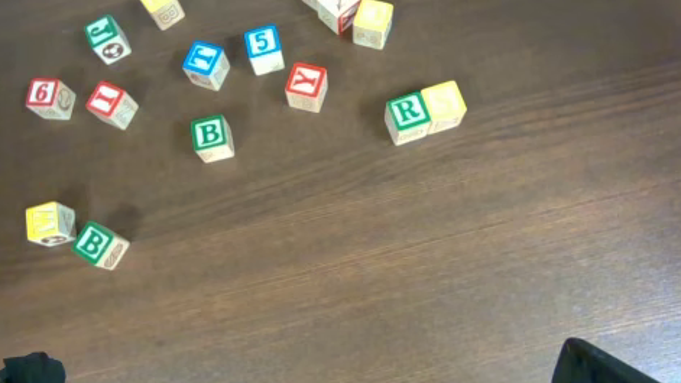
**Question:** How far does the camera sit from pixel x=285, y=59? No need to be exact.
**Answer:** Around 46 cm.

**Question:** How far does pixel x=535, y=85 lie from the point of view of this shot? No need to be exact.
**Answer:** Around 45 cm.

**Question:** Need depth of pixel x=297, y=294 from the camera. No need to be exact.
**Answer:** Around 40 cm.

